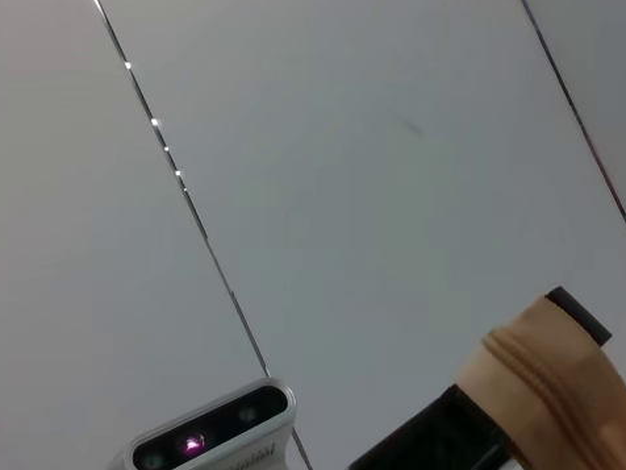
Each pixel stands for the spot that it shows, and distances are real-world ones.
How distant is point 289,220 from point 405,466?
607 mm

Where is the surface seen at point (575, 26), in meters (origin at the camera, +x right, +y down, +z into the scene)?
(0.258, -0.205, 0.776)

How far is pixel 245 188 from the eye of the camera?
2.592ft

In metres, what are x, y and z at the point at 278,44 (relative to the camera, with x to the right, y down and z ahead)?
(-0.035, -0.191, 0.801)

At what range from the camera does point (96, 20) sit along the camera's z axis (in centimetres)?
78.9

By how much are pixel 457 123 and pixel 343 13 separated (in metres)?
0.159

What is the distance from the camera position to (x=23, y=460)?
30.04 inches

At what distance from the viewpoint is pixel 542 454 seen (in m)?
0.185

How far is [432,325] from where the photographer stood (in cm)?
79.4

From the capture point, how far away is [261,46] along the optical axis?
0.800 meters

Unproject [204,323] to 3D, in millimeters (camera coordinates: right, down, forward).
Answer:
(-105, 86, 780)

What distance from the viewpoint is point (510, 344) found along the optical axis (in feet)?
0.602

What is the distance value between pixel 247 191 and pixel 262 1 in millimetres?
191

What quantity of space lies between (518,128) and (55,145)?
45.9 cm

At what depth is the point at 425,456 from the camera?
0.620 feet

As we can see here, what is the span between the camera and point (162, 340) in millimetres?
777

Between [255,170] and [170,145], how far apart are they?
8.6cm

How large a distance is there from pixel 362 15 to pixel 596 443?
0.680 metres
